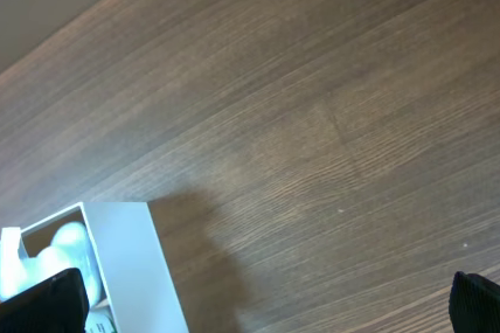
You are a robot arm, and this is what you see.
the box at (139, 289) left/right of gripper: left
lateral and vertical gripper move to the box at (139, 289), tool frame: left by 14 centimetres, down by 21 centimetres
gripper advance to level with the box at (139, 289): 21 centimetres
